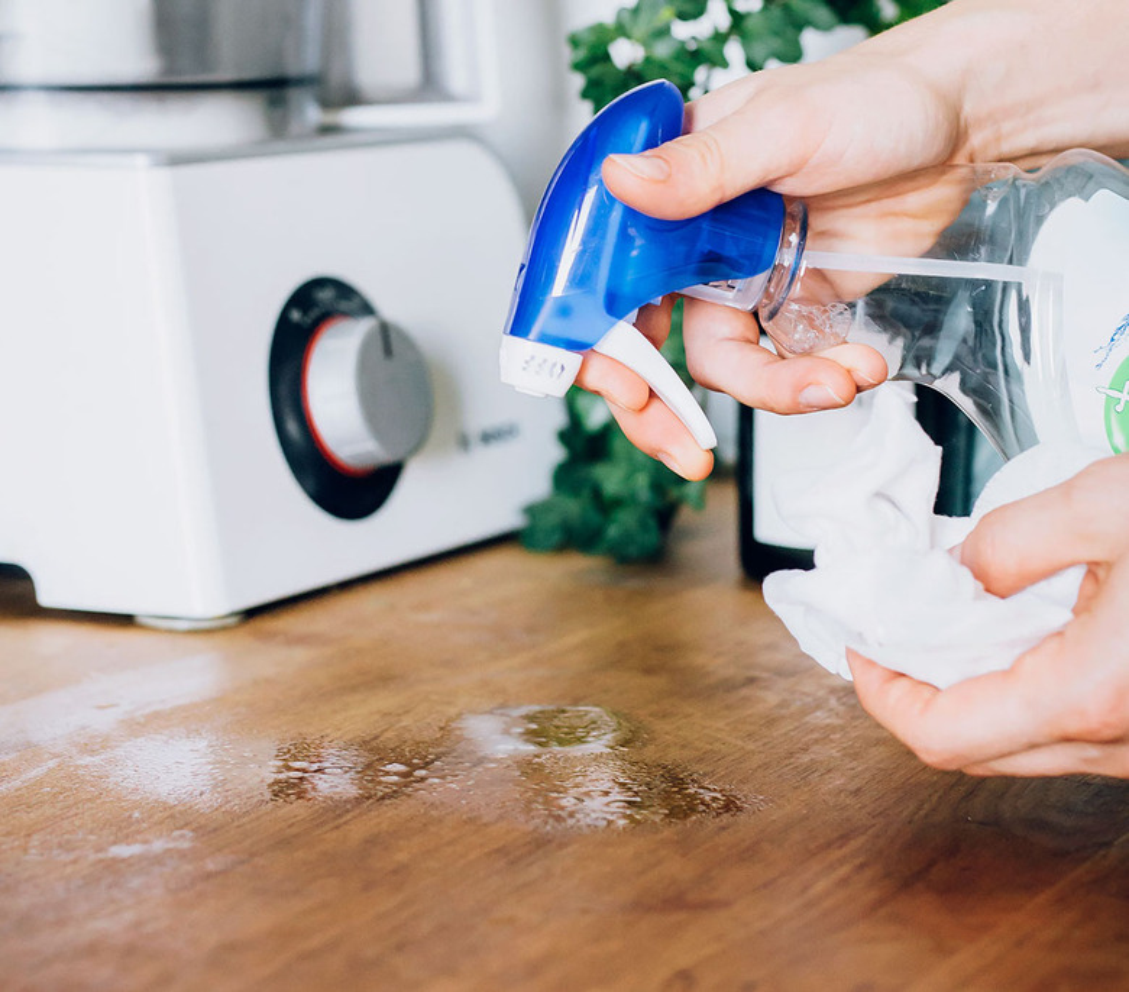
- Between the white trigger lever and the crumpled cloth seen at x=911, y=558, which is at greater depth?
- The white trigger lever
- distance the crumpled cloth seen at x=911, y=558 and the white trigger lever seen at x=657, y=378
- 9.6cm
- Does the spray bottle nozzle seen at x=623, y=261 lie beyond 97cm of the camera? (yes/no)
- No
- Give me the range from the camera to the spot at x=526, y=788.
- 49.5cm
